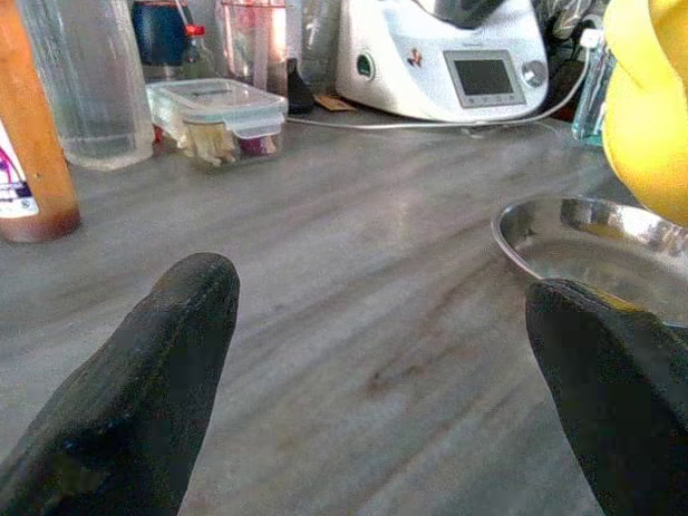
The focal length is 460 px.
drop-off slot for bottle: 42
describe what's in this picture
A grey streaked countertop seen between two dark gripper fingers, with a metal dish and a yellow object on the right, an orange bottle on the left, and containers and a white appliance with a screen at the back.
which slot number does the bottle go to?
The bottle goes to slot 42.
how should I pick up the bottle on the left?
Grip it gently around the sides and keep it upright so it doesn't tip or spill.
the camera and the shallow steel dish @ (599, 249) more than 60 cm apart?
No
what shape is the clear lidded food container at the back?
It's a rectangular box with rounded corners.
